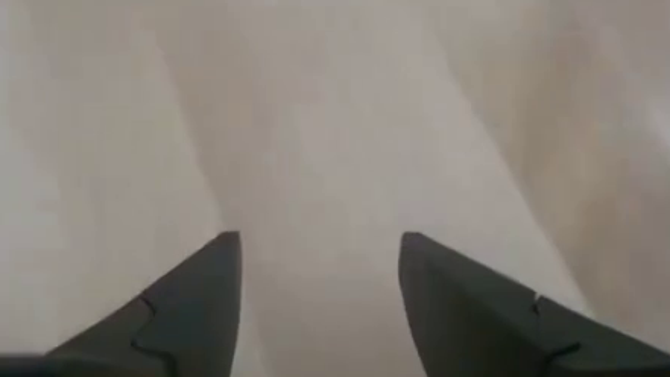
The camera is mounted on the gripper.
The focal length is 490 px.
**Question:** From point 511,374, how far is point 479,72? Report lengths in centimeters. Number only.
**Answer:** 12.7

**Question:** Measure point 225,122 to point 385,11, straight line. Report lengths in centimeters. Number only.
**Answer:** 7.2

**Question:** Tell me the distance from the viewpoint to point 300,175. Report lengths in centimeters. Number only.
**Answer:** 16.2

**Question:** What's the depth of point 385,11 in this frame? Report lengths in centimeters. Number only.
**Answer:** 18.4

**Question:** Pick the nearer of point 552,251 and point 511,374.
**Answer:** point 511,374

**Question:** Depth to point 527,210, please. Report lengths in centimeters. Number only.
**Answer:** 16.0

**Question:** Find the depth of point 225,122. Report lengths in centimeters. Number only.
**Answer:** 16.8

